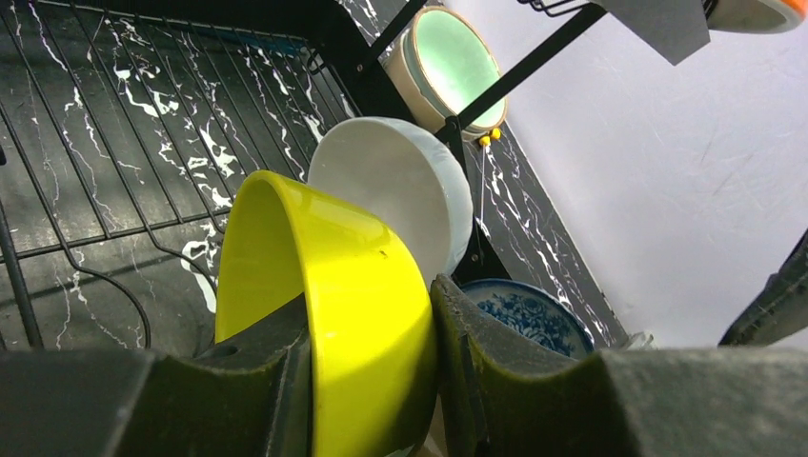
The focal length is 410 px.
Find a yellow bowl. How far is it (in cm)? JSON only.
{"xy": [307, 247], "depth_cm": 9.4}
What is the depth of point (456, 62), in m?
0.389
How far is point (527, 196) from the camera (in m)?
0.588
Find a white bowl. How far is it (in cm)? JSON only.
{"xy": [385, 167], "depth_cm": 24.7}
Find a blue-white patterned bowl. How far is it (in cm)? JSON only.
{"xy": [523, 307], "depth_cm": 29.7}
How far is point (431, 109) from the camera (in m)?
0.334
